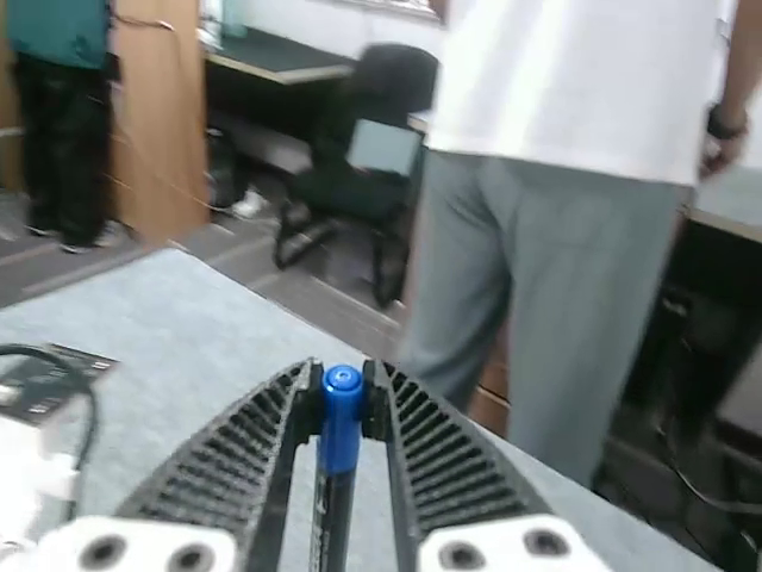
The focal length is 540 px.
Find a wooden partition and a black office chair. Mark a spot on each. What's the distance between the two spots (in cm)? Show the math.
Wooden partition: pixel (155, 113), depth ≈ 169.5 cm
Black office chair: pixel (345, 193), depth ≈ 161.1 cm
Difference in the image plane ≈ 65.4 cm
Depth difference = 169.5 - 161.1 = 8.4 cm
Total distance = √(difference in the image plane² + depth difference²) = √(65.4² + 8.4²) = 65.9 cm
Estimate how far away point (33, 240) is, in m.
1.81
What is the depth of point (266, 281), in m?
1.72
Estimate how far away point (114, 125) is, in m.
1.69
